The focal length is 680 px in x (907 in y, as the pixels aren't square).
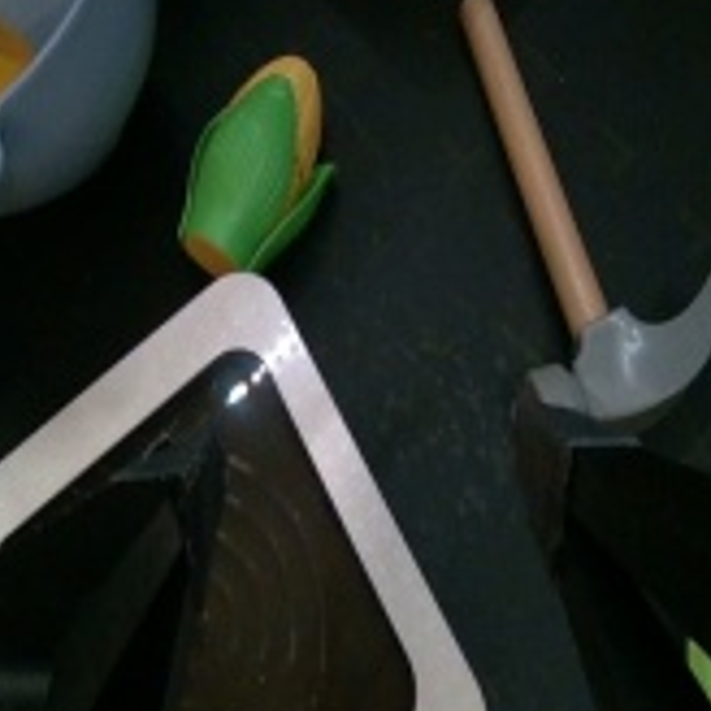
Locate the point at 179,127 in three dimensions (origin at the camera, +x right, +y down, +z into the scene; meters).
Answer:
(-0.084, -0.081, 0.323)

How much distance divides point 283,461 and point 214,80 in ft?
0.52

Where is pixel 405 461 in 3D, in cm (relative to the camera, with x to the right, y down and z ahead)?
(2.0, 3.2, 27.1)

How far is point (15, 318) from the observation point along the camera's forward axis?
0.990 ft

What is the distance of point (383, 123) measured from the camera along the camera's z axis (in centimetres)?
31.5

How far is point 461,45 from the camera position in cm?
31.8

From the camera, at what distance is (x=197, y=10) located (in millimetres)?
346

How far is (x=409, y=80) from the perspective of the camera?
0.32m

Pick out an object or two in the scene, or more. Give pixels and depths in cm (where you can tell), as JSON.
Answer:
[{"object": "toy corn", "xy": [257, 162], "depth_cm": 26.6}, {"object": "white stove", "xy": [236, 630]}]

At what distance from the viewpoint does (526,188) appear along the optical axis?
27.5 cm

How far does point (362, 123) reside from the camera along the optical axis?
1.036 ft

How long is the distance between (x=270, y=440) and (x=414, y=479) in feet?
0.19

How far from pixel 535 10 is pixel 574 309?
0.417 ft

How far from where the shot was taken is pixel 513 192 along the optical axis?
29.2 cm

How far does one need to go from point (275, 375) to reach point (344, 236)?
6.6cm
